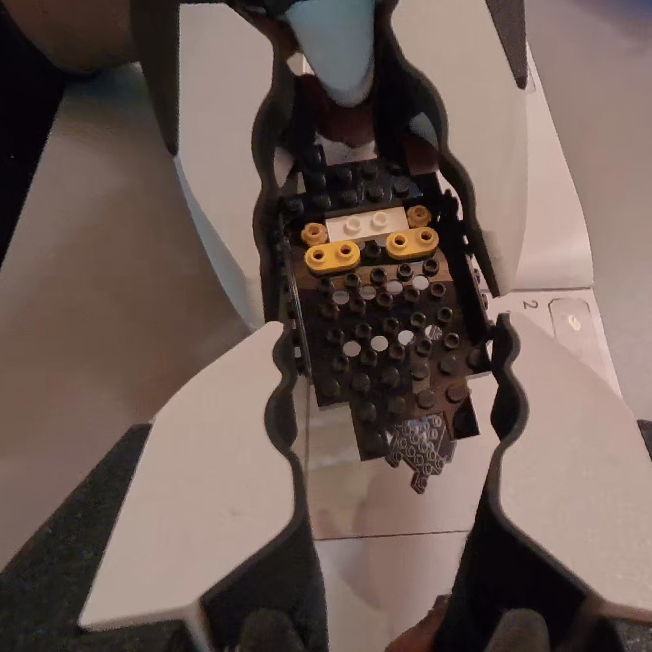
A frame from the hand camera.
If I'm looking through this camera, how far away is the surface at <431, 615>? 0.145 meters
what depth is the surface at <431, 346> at 0.136 meters
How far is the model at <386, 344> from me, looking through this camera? 0.139 meters
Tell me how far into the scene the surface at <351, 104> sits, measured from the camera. 0.177 meters
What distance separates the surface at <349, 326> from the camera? 0.141 meters
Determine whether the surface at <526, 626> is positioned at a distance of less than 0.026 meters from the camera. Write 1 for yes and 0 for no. 0
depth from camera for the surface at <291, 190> 0.164 meters
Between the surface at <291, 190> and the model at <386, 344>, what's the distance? 0.061 meters
